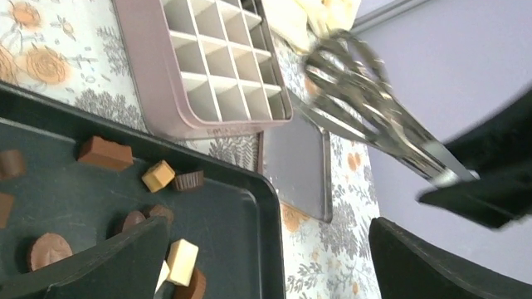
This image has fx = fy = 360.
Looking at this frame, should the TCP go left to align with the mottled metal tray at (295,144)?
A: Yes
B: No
B: No
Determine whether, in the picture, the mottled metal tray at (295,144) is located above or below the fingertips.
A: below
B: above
B: above
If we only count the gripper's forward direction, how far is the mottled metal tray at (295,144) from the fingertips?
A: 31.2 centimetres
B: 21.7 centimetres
A: 31.2 centimetres
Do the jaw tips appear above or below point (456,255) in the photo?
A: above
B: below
A: above
